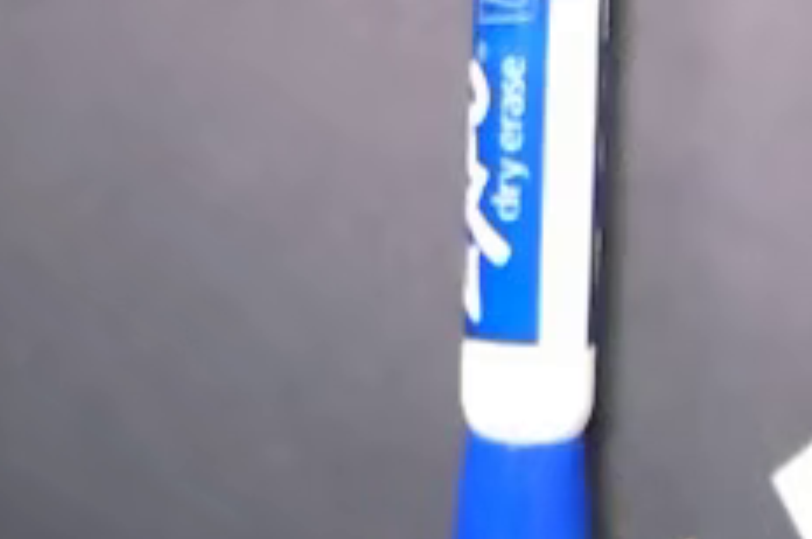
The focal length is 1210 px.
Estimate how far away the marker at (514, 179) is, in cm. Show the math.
Actual size: about 1.6 cm
Opposite edges: (467, 178), (597, 182)
Apparent size = sqrt((597 - 467)^2 + (182 - 178)^2) = 130 px
Distance = focal length * actual size / apparent size = 1210 * 1.6 / 130 = 14.9 cm
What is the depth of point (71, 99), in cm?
21.1
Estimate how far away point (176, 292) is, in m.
0.197
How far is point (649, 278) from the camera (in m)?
0.159
